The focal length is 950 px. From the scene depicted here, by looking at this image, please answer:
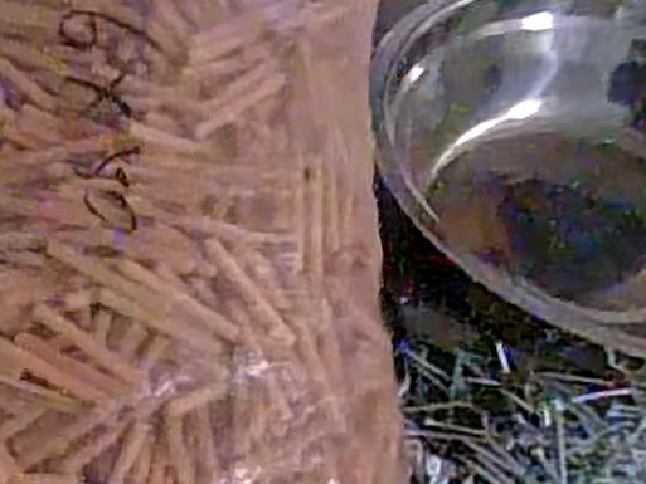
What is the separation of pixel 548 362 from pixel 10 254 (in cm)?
25.7

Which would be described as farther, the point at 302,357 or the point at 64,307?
the point at 302,357

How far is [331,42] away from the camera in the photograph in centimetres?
41.6

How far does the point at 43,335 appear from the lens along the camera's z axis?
328 mm

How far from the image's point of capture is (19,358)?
1.063 feet

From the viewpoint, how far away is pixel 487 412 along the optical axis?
428 millimetres

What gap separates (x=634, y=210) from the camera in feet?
1.74

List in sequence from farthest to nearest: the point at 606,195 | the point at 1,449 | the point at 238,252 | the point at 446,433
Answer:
the point at 606,195 → the point at 446,433 → the point at 238,252 → the point at 1,449

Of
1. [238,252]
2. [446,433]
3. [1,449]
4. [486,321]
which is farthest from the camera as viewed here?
[486,321]

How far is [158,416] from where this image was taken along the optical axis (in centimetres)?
33.3

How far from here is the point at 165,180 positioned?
354mm

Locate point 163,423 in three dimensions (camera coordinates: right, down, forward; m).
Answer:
(-0.057, 0.065, 0.334)

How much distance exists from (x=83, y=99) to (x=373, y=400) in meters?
0.16

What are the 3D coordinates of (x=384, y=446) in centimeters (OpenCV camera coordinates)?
(2.4, 8.2, 38.4)

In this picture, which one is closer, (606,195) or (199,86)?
(199,86)

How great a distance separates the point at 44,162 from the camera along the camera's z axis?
0.35 metres

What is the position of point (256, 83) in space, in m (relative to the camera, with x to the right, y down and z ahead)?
(-0.028, -0.062, 0.385)

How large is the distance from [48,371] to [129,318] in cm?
3.5

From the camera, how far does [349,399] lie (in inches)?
14.52

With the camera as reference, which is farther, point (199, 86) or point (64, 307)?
point (199, 86)

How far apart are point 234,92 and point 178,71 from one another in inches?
0.94

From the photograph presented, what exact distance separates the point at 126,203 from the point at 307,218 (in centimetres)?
7.2

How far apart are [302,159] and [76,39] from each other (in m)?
0.10
